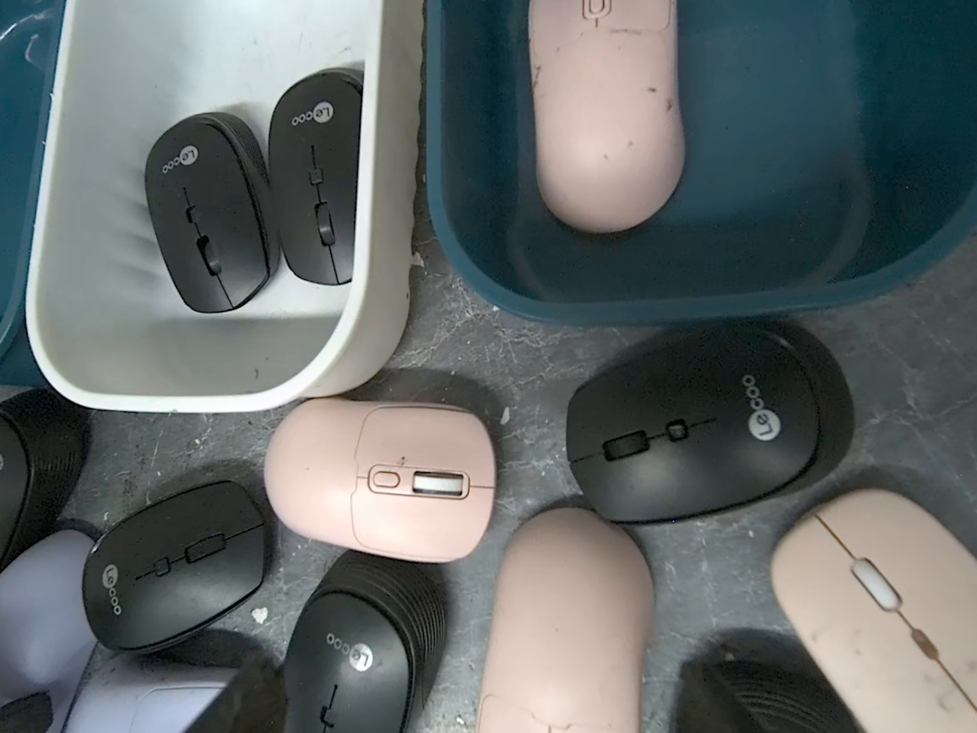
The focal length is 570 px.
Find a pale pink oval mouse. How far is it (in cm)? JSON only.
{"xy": [601, 21], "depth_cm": 21.4}
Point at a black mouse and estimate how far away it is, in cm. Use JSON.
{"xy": [371, 627], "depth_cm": 21.6}
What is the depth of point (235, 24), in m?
0.310
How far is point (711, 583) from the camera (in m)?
0.213
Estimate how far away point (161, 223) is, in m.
0.272
